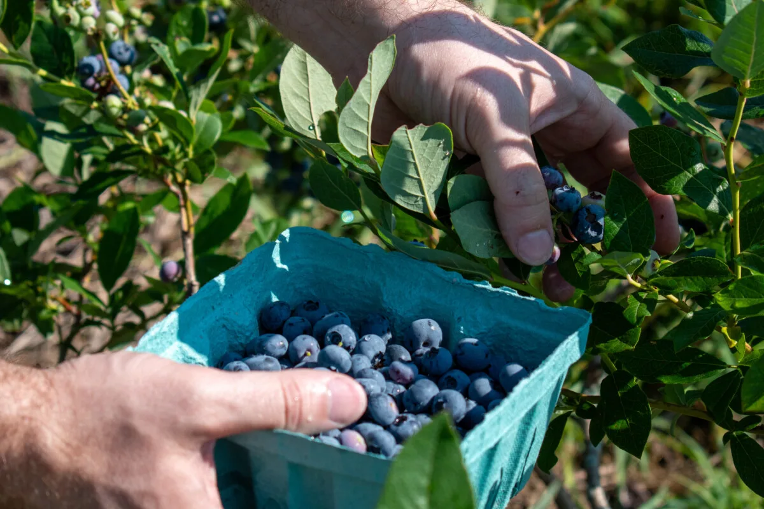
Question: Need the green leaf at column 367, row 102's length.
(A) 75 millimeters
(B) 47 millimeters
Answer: (B)

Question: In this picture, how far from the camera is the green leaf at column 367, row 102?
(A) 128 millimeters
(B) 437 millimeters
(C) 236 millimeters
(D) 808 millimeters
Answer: (B)

